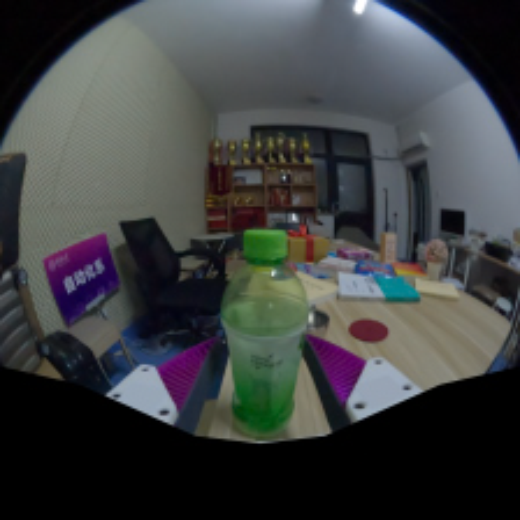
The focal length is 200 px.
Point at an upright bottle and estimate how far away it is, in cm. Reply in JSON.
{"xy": [265, 337], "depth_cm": 12.1}
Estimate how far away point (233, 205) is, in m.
3.123
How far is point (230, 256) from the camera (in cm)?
270.7
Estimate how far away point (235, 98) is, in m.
2.536
